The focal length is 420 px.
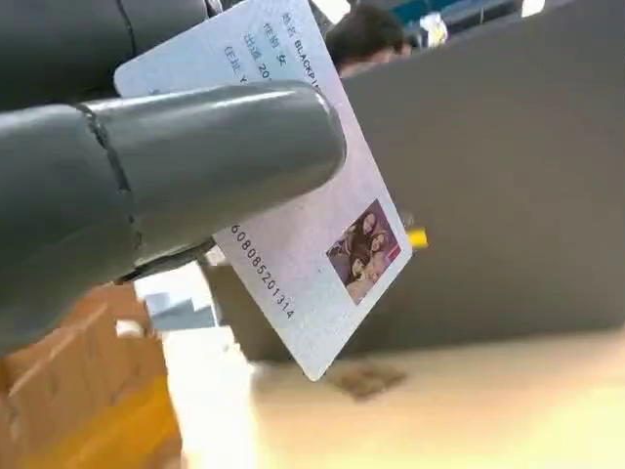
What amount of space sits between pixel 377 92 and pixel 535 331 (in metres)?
0.238

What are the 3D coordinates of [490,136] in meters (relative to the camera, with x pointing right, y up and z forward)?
(0.127, 0.070, 0.306)

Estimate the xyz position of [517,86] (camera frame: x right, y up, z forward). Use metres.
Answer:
(0.139, 0.101, 0.292)

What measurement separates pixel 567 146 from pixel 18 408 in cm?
37.8

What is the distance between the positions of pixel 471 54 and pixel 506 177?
9.1 cm

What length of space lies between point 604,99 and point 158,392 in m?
0.367

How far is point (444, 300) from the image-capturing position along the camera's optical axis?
36.2 centimetres

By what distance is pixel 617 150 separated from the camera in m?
0.299

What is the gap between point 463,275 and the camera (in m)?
0.349

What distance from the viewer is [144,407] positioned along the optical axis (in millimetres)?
282

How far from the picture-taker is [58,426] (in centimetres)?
22.9

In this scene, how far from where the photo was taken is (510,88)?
0.960 ft

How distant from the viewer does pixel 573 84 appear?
0.940ft

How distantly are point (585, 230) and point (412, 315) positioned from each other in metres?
0.148

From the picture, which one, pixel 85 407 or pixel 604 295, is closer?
pixel 85 407

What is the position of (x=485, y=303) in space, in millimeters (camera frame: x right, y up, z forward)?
(145, -58, 356)

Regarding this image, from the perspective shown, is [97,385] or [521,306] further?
[521,306]

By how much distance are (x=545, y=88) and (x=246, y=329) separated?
324mm

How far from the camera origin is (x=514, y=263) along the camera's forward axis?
0.338 meters

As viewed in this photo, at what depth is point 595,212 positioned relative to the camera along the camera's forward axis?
316 millimetres
